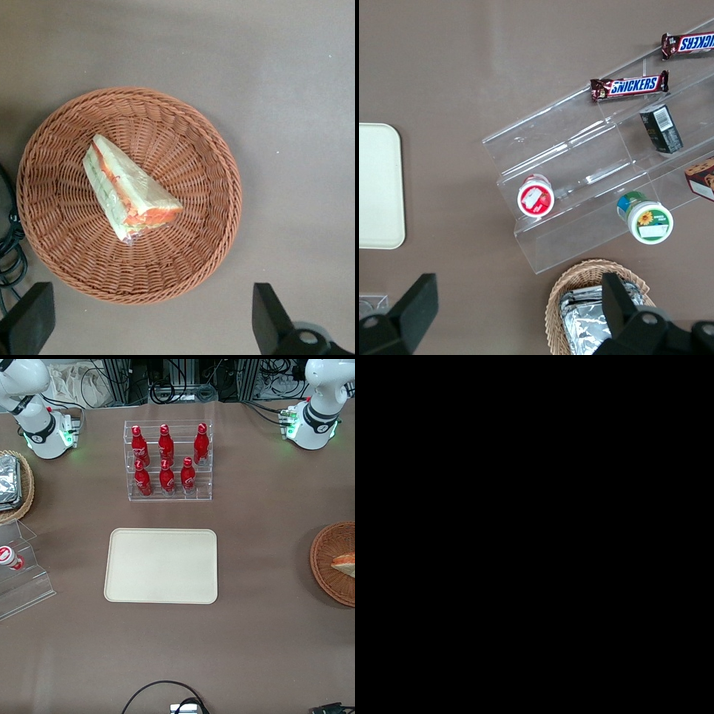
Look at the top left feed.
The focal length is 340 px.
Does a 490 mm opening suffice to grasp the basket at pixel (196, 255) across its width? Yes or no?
yes

